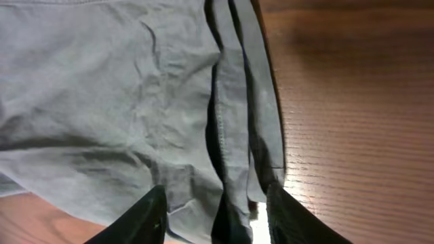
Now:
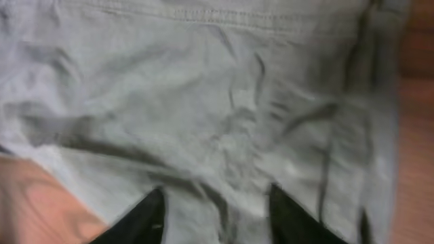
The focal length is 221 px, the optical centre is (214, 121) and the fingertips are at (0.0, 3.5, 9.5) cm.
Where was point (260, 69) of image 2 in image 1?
[150, 36]
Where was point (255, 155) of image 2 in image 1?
[162, 114]
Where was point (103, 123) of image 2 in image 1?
[30, 118]
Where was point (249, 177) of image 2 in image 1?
[161, 134]
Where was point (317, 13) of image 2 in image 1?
out of view
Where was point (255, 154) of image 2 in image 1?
[162, 113]
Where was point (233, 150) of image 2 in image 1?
[148, 115]
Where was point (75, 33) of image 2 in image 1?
out of view
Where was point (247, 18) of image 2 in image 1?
out of view
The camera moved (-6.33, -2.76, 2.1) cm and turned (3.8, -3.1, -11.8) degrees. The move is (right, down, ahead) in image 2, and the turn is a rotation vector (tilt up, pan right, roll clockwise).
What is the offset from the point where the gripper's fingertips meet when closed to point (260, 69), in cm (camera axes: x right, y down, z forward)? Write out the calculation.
Same point in image 1: (150, 36)
Lens distortion: small
Corrected for the turn = (150, 36) rotated by (-3.8, 3.1, 11.8) degrees = (181, 44)
Disparity in x = 181 − 260 = -79 px
Pixels from centre = 181 − 214 = -33 px
Depth = (focal length × move right − pixels from centre × move ahead) / disparity = (221 × (-6.33) − (-33) × 2.1) / (-79) = (-1398.93 − (-69.3)) / (-79) = -1329.63 / (-79) = 16.8 cm
Right of the camera = (x − centre x) × depth / focal length = (260 − 214) × 16.8 / 221 = 3.5 cm
Down from the camera = (y − centre y) × depth / focal length = (69 − 121) × 16.8 / 221 = -4.0 cm
Offset = (right, down, depth) − fingertips = (3.5, -4.0, 16.8) − (0.0, 3.5, 9.5) = (3.5, -7.5, 7.3) cm
Would closing now pinch that exact spot? no
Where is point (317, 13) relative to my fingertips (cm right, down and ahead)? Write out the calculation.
Same point in image 1: out of view, so can't triangulate
Estimated depth ≈ 14.9 cm
Right of the camera = (x − centre x) × depth / focal length = (317 − 214) × 14.9 / 221 = 6.9 cm
Down from the camera = (y − centre y) × depth / focal length = (13 − 121) × 14.9 / 221 = -7.3 cm
Offset = (right, down, depth) − fingertips = (6.9, -7.3, 14.9) − (0.0, 3.5, 9.5) = (6.9, -10.8, 5.4) cm
Would closing now pinch that exact spot? no
